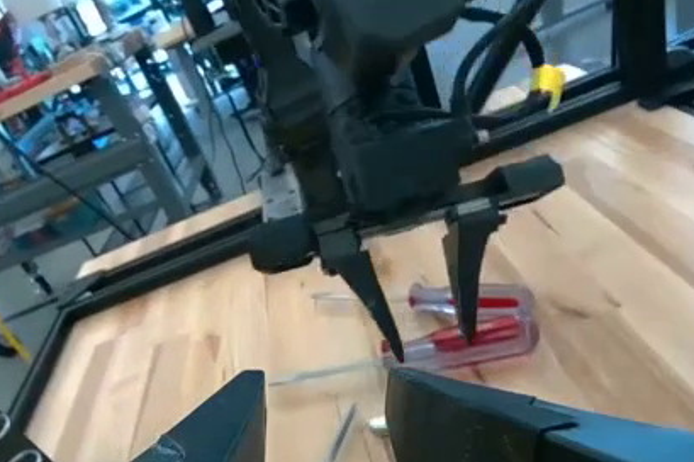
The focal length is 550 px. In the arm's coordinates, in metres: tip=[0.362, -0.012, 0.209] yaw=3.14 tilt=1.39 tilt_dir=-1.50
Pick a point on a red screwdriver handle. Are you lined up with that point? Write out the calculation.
Red screwdriver handle: pixel (503, 325)
Going straight down, the gripper lands: below the image
Offset right in the image ≈ 0.074 m
Offset up in the image ≈ 0.234 m
Image right, in the arm's axes = (cos(yaw), sin(yaw)) = (cos(3.14), sin(3.14)) = (-1.000, 0.002)
Image up, in the arm's axes = (-sin(yaw), cos(yaw)) = (-0.002, -1.000)
Move = offset right * image right + offset up * image up = 0.074 * (-1.000, 0.002) + 0.234 * (-0.002, -1.000) = (-0.074, -0.234) m
Goal = tip + move = (0.362, -0.012) + (-0.074, -0.234) = (0.288, -0.246) m
Length of the move = sqrt((-0.074)^2 + (-0.234)^2) = 0.245 m
Lined up (within 0.02 m)? 0.245 >= 0.02, so no
